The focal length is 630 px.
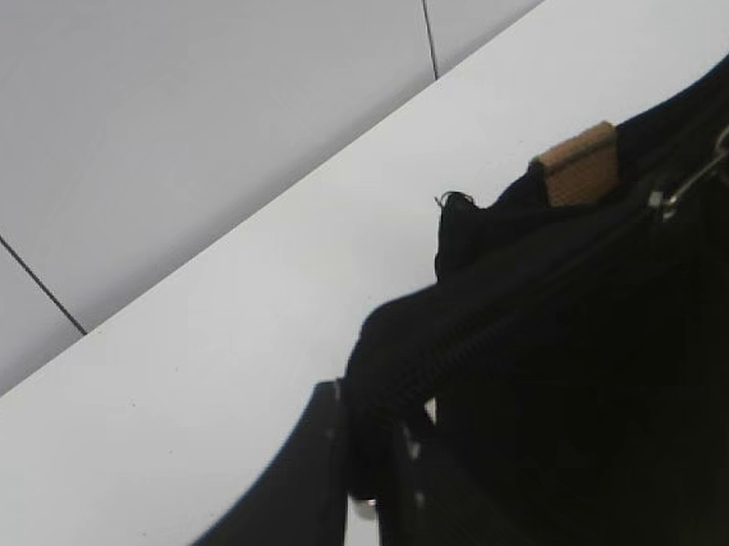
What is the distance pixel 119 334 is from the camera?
46.6 cm

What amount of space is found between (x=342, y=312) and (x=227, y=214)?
162 millimetres

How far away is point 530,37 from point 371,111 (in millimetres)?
181

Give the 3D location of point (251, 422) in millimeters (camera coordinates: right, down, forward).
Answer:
(-69, 92, 386)

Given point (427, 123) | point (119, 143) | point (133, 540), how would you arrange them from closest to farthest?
1. point (133, 540)
2. point (119, 143)
3. point (427, 123)

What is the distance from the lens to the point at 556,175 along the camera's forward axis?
140 millimetres

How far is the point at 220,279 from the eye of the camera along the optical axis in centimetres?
48.4

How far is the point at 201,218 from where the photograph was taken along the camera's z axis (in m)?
0.515

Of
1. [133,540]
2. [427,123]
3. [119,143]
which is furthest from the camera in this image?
[427,123]

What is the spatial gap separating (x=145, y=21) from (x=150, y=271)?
191 mm

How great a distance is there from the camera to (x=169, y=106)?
0.455 m

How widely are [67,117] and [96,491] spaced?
23.8cm

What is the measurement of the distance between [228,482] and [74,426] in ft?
0.415

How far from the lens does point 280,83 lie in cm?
50.8

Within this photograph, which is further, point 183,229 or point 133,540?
point 183,229

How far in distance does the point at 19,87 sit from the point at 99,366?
0.193m

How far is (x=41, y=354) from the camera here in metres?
0.473

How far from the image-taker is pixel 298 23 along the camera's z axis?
1.623ft

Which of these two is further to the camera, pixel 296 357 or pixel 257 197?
pixel 257 197

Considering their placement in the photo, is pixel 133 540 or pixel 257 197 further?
pixel 257 197

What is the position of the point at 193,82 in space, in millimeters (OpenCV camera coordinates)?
(-125, -140, 459)

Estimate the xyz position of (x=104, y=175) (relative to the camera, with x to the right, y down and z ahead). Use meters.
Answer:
(-0.186, -0.069, 0.446)

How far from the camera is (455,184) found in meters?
0.498
